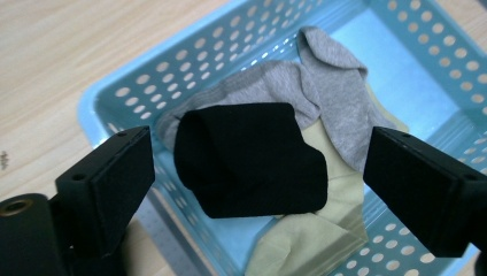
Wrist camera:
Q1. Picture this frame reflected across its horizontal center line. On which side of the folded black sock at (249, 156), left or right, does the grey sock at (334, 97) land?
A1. right

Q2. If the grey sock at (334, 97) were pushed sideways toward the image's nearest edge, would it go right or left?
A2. right

